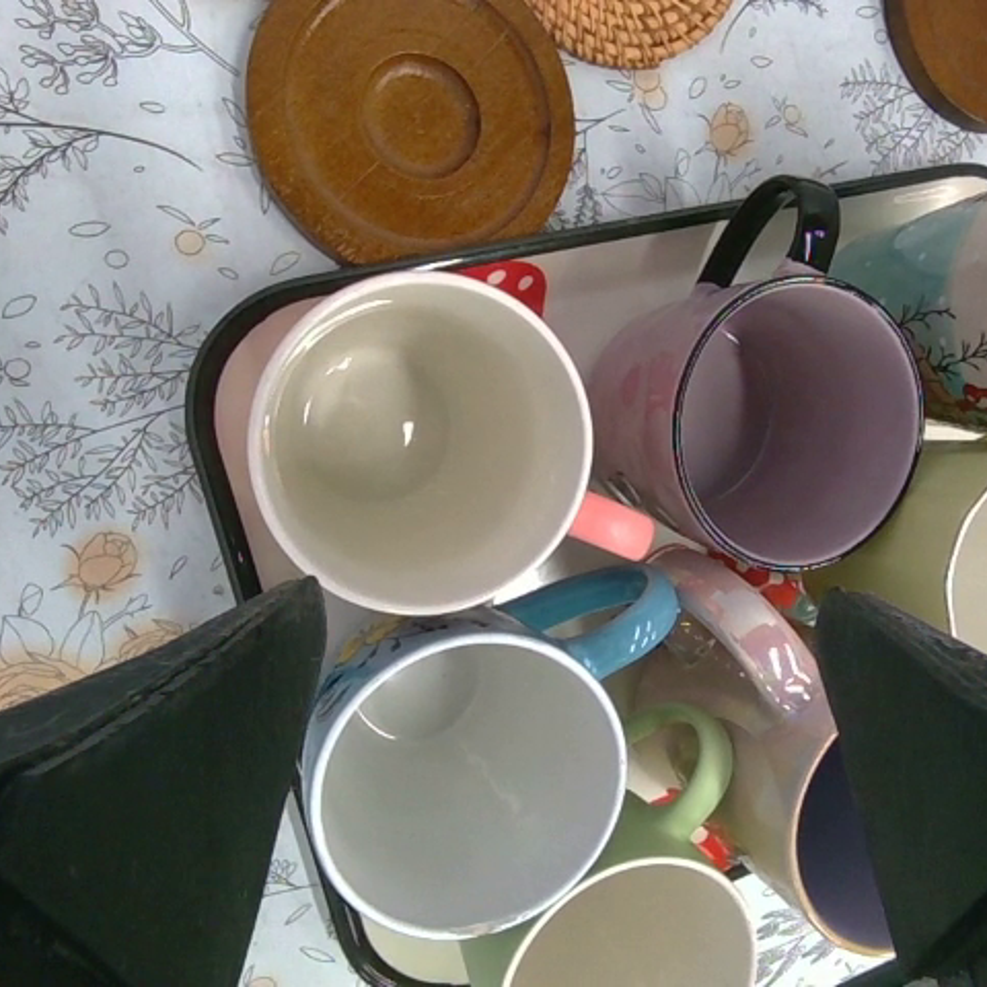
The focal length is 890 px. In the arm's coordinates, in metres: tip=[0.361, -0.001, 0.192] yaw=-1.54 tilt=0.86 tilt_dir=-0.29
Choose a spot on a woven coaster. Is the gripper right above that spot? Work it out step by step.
Woven coaster: pixel (628, 46)
Going straight down, the gripper lands at: (449, 545)
Gap right in the picture: about 0.080 m
Gap up in the picture: about 0.173 m
Picture right, in the arm's axes = (cos(yaw), sin(yaw)) = (cos(-1.54), sin(-1.54)) = (0.031, -1.000)
Picture up, in the arm's axes = (-sin(yaw), cos(yaw)) = (1.000, 0.031)
Move = gap right * picture right + gap up * picture up = 0.080 * (0.031, -1.000) + 0.173 * (1.000, 0.031) = (0.175, -0.075) m
Goal = tip + move = (0.361, -0.001) + (0.175, -0.075) = (0.536, -0.076) m
Length of the move = sqrt(0.175^2 + (-0.075)^2) = 0.190 m
Lined up (within 0.02 m)? 0.190 >= 0.02, so no
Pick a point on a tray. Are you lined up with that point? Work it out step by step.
Tray: pixel (615, 268)
Going straight down, the gripper lands at: (449, 545)
Gap right in the picture: about 0.076 m
Gap up in the picture: about 0.092 m
Picture right, in the arm's axes = (cos(yaw), sin(yaw)) = (cos(-1.54), sin(-1.54)) = (0.031, -1.000)
Picture up, in the arm's axes = (-sin(yaw), cos(yaw)) = (1.000, 0.031)
Move = gap right * picture right + gap up * picture up = 0.076 * (0.031, -1.000) + 0.092 * (1.000, 0.031) = (0.094, -0.073) m
Goal = tip + move = (0.361, -0.001) + (0.094, -0.073) = (0.455, -0.074) m
Length of the move = sqrt(0.094^2 + (-0.073)^2) = 0.119 m
Lined up (within 0.02 m)? 0.119 >= 0.02, so no
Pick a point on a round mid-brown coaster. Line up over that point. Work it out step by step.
Round mid-brown coaster: pixel (410, 91)
Going straight down, the gripper lands at: (449, 545)
Gap right in the picture: about 0.000 m
Gap up in the picture: about 0.146 m
Picture right, in the arm's axes = (cos(yaw), sin(yaw)) = (cos(-1.54), sin(-1.54)) = (0.031, -1.000)
Picture up, in the arm's axes = (-sin(yaw), cos(yaw)) = (1.000, 0.031)
Move = gap right * picture right + gap up * picture up = 0.000 * (0.031, -1.000) + 0.146 * (1.000, 0.031) = (0.146, 0.005) m
Goal = tip + move = (0.361, -0.001) + (0.146, 0.005) = (0.507, 0.004) m
Length of the move = sqrt(0.146^2 + 0.005^2) = 0.146 m
Lined up to begin with (within 0.02 m)? 0.146 >= 0.02, so no
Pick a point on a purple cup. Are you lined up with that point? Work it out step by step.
Purple cup: pixel (753, 385)
Going straight down, the gripper lands at: (449, 545)
Gap right in the picture: about 0.133 m
Gap up in the picture: about 0.050 m
Picture right, in the arm's axes = (cos(yaw), sin(yaw)) = (cos(-1.54), sin(-1.54)) = (0.031, -1.000)
Picture up, in the arm's axes = (-sin(yaw), cos(yaw)) = (1.000, 0.031)
Move = gap right * picture right + gap up * picture up = 0.133 * (0.031, -1.000) + 0.050 * (1.000, 0.031) = (0.054, -0.131) m
Goal = tip + move = (0.361, -0.001) + (0.054, -0.131) = (0.415, -0.132) m
Length of the move = sqrt(0.054^2 + (-0.131)^2) = 0.142 m
Lined up (within 0.02 m)? 0.142 >= 0.02, so no
